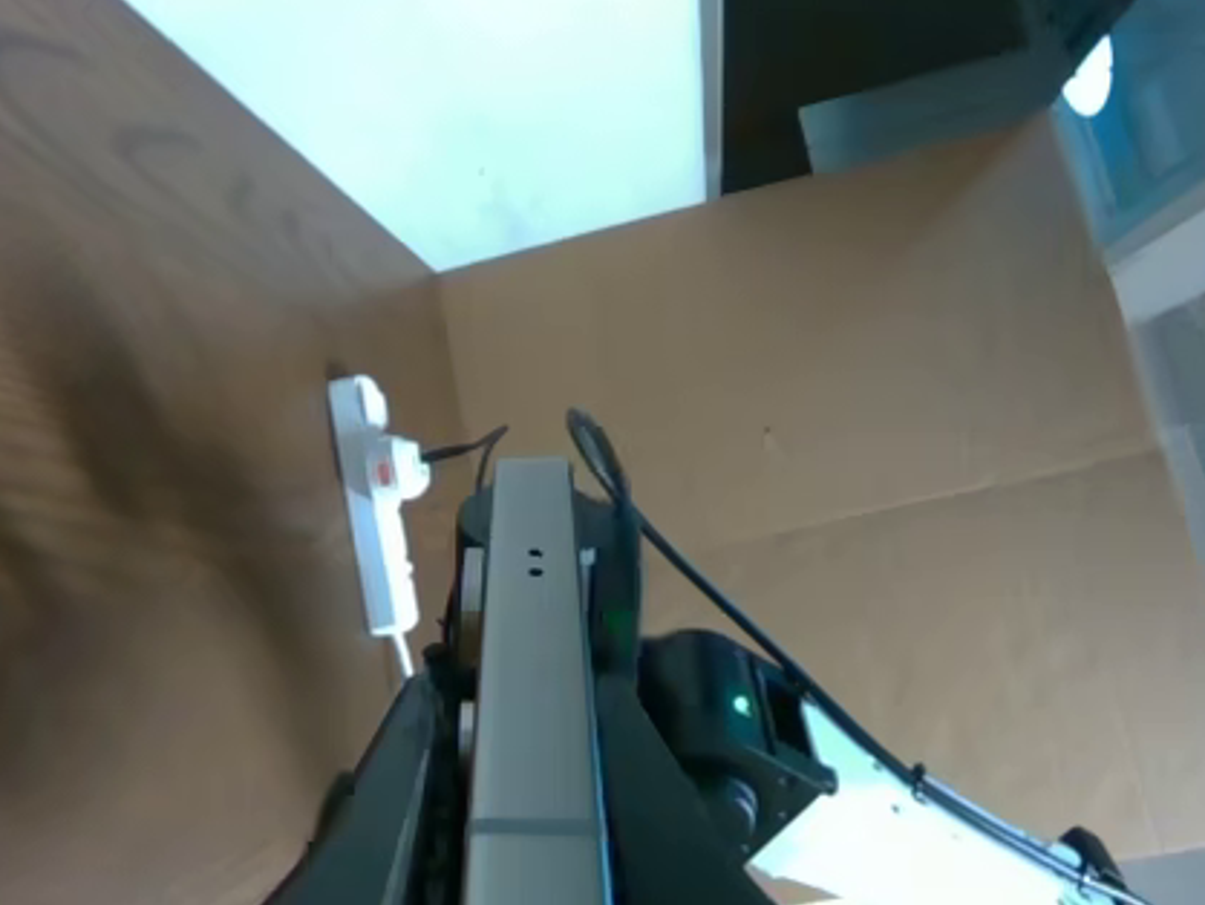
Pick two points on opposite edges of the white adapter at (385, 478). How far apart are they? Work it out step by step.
Physical size ≈ 20.3 cm
Edges: (368, 380), (411, 624)
Size in the image = √((411 - 368)² + (624 - 380)²) = 248 px
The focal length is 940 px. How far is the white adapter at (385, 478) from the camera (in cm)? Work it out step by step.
Distance = focal length · physical size / size in the image = 940 · 20.3 / 248 = 76.9 cm
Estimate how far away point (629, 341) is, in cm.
116.4
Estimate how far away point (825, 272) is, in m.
1.12
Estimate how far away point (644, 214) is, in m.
1.17
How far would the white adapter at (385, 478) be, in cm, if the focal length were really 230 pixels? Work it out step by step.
Distance = focal length · physical size / size in the image = 230 · 20.3 / 248 = 18.8 cm
